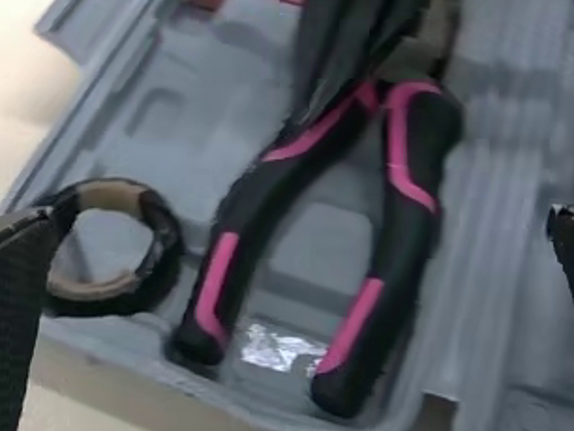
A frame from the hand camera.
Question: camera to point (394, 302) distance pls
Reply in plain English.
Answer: From the look of it, point (394, 302) is 7.0 inches from the camera.

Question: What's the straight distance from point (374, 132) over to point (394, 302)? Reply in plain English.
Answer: The Euclidean distance from point (374, 132) to point (394, 302) measures 2.3 inches.

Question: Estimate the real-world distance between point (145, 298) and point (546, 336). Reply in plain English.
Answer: The vector from point (145, 298) to point (546, 336) has a length of 3.9 inches.

